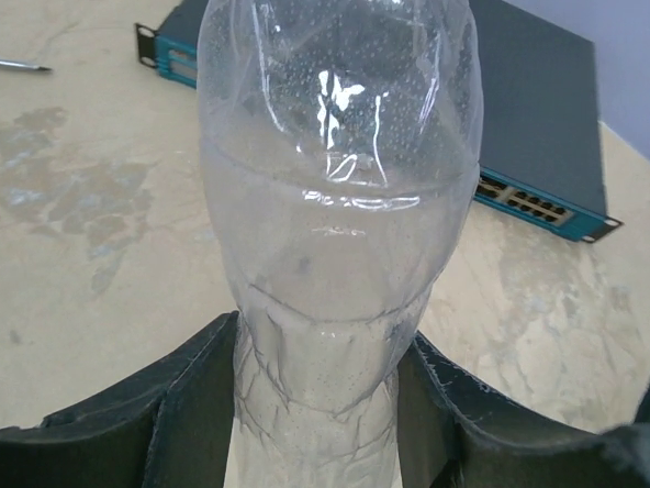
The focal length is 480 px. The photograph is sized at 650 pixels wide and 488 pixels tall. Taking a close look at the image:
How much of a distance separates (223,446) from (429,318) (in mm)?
296

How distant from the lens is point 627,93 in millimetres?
603

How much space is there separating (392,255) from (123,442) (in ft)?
0.226

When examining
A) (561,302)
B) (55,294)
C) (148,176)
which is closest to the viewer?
(55,294)

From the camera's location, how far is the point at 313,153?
107 mm

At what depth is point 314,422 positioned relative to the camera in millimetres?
125

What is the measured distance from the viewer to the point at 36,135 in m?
0.380

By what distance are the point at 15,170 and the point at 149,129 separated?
10.5 centimetres

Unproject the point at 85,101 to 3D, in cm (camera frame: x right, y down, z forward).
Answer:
(-20.4, -12.1, 40.7)

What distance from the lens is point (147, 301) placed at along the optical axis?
1.116 feet

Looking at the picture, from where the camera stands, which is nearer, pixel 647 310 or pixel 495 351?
pixel 495 351

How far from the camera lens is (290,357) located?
11.7 centimetres

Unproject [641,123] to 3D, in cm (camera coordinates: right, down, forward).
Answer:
(42.1, -16.0, 61.1)

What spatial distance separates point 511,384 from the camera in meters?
0.382

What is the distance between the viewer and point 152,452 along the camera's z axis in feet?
0.238

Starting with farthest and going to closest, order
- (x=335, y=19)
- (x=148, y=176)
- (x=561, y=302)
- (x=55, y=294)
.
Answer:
1. (x=561, y=302)
2. (x=148, y=176)
3. (x=55, y=294)
4. (x=335, y=19)

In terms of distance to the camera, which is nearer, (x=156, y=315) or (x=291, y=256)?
(x=291, y=256)

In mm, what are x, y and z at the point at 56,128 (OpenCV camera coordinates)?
(-217, -94, 389)

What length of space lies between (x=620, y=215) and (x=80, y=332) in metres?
0.540

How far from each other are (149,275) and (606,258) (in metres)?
0.438

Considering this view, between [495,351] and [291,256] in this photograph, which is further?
[495,351]

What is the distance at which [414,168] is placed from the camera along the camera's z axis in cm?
10.9

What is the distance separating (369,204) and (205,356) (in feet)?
0.165
